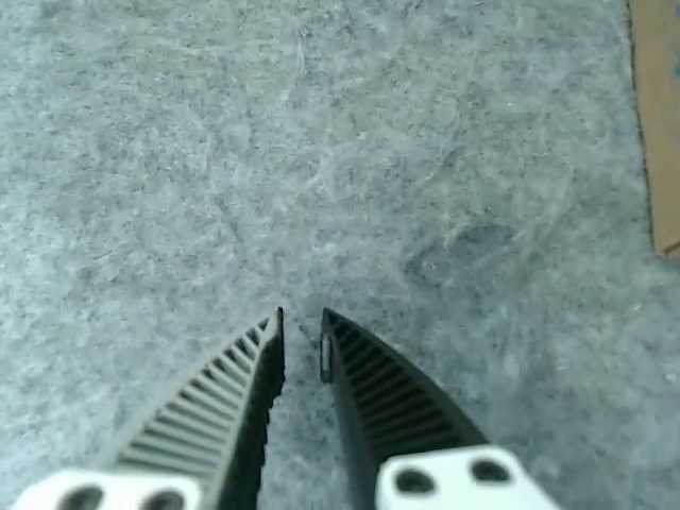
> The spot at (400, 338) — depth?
6.4 in
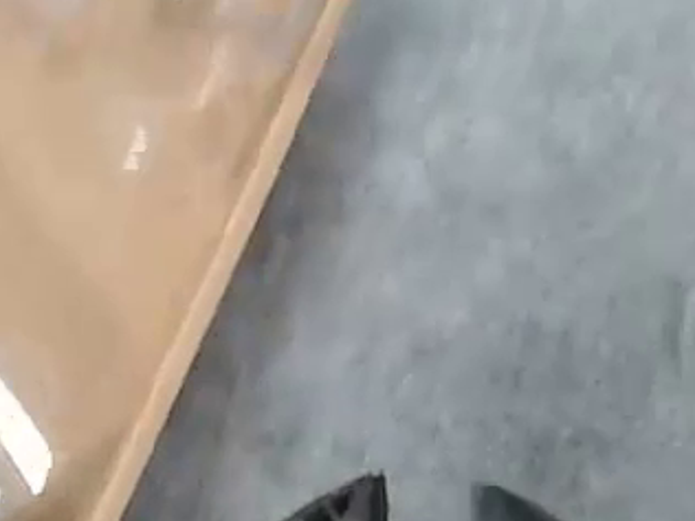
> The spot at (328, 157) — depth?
11.4 in
